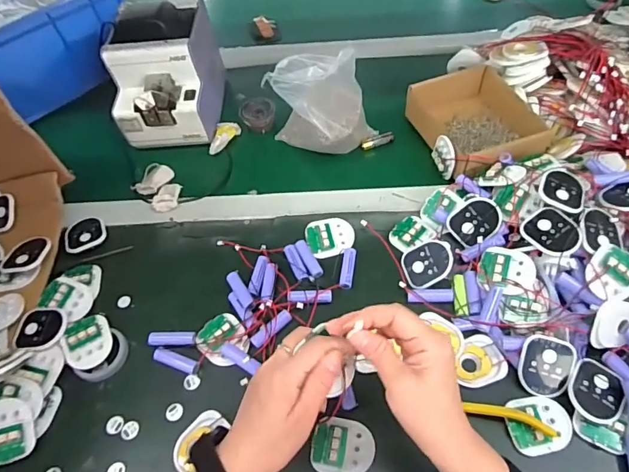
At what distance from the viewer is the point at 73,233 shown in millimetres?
594

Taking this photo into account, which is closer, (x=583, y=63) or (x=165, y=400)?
(x=165, y=400)

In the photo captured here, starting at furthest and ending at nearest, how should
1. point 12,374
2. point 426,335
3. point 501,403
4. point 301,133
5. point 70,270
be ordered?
point 301,133
point 70,270
point 12,374
point 501,403
point 426,335

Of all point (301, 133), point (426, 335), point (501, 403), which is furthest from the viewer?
point (301, 133)

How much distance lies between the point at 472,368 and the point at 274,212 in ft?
0.995

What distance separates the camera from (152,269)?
1.867 feet

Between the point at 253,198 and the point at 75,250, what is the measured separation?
231 millimetres

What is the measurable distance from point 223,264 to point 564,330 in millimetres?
382

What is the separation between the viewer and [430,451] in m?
0.320

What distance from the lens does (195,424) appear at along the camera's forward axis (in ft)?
1.482

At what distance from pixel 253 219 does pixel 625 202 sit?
0.440m

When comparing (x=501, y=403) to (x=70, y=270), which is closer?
(x=501, y=403)

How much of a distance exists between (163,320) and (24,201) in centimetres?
26.2

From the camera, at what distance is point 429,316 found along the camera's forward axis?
49.2cm

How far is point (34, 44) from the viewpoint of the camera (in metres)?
0.686

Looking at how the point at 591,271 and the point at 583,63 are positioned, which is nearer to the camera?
the point at 591,271

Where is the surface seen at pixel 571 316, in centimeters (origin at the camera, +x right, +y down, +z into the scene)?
(26.7, 8.4, 46.5)

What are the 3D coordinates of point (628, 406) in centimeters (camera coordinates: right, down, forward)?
(28.9, 15.6, 41.0)

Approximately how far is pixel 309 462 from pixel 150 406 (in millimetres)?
175

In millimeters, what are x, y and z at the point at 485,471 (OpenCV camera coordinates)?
(121, 167, 319)

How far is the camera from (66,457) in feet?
1.492

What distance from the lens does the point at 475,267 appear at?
509 mm

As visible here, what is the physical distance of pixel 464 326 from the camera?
473 mm
